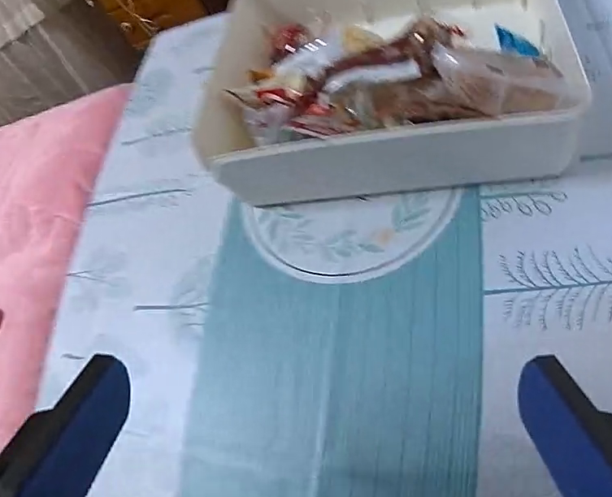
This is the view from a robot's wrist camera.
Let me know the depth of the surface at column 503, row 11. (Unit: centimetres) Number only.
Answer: 44.4
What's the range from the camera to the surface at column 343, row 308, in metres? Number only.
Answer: 0.374
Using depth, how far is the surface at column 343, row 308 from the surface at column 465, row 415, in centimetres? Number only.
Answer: 12.2
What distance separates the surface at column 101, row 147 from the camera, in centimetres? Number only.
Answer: 80.7
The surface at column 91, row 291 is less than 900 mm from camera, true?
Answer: yes
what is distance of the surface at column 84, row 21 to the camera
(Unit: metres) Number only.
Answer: 1.389
